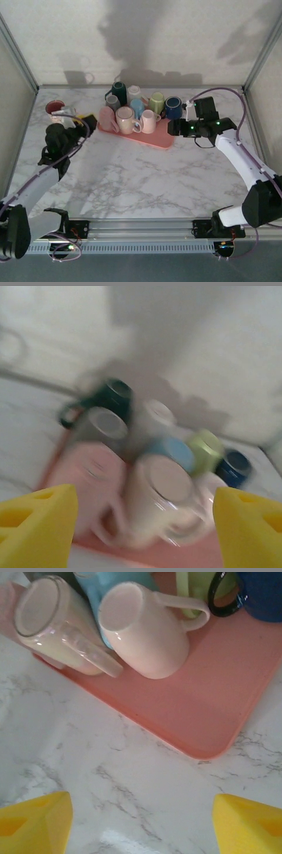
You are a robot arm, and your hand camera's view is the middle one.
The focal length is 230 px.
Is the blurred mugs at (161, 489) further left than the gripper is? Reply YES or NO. NO
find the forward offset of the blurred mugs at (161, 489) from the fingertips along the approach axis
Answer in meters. 0.128 m
